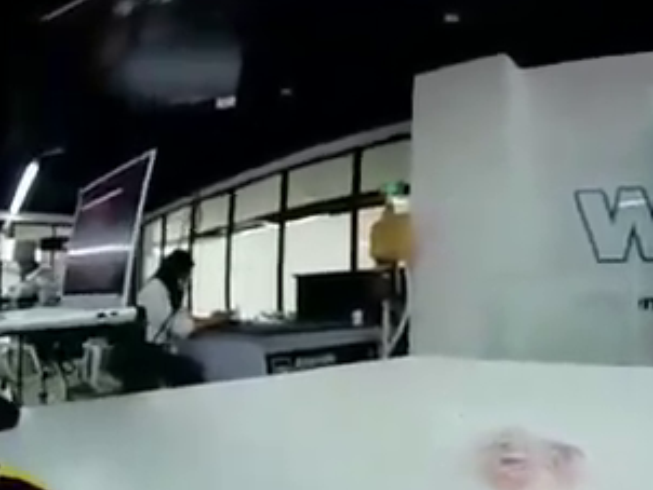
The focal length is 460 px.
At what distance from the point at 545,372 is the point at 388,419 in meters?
0.492

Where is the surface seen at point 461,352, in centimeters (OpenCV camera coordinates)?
(81.8, 66.0, 265.1)

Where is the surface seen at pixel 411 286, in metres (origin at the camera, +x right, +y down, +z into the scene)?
(0.556, 0.268, 2.940)

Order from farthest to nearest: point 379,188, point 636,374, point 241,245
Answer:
point 241,245, point 379,188, point 636,374

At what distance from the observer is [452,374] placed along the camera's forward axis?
0.878 meters

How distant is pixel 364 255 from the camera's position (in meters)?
4.170

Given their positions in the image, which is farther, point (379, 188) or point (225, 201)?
point (225, 201)

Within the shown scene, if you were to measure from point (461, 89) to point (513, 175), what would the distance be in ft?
2.497

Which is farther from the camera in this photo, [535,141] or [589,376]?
[535,141]

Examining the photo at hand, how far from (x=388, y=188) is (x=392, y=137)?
0.503 meters

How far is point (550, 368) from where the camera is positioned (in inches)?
35.65

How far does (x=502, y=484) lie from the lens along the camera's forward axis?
29.0cm

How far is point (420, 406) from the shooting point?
22.67 inches

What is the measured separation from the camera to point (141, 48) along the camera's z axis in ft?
2.331

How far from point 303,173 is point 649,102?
3.410 meters

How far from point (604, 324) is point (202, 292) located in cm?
522.3

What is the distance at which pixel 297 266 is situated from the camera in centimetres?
472.3

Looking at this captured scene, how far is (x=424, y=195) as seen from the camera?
9.758 ft

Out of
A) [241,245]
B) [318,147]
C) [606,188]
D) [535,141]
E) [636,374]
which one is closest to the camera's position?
[636,374]

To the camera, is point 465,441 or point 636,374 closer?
point 465,441

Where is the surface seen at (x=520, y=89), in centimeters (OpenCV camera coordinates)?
(121.1, -108.3, 274.2)

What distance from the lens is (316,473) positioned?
1.127ft

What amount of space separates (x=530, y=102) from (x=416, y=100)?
31.75 inches
